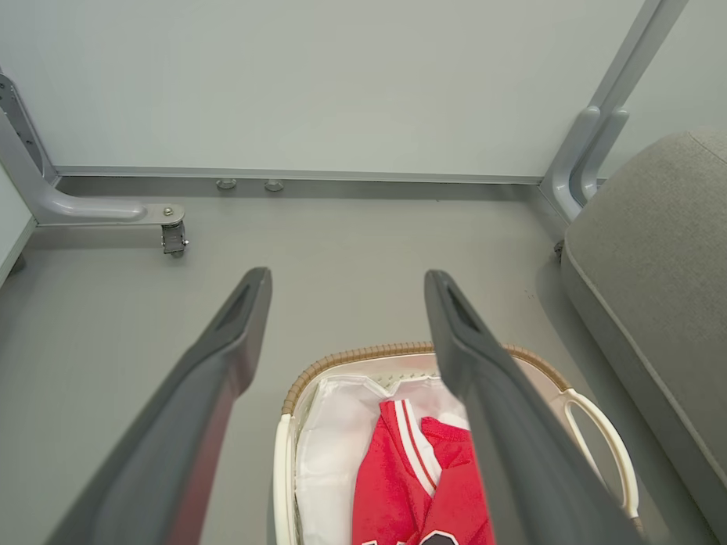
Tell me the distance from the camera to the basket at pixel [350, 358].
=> approximately 0.386 m
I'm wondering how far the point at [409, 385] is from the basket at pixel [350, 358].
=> approximately 0.091 m
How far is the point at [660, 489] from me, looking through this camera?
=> approximately 0.504 m
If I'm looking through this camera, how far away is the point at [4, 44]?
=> approximately 0.455 m
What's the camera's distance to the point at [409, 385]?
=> approximately 0.437 m
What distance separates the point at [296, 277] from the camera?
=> approximately 0.634 m
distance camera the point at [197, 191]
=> approximately 0.739 m
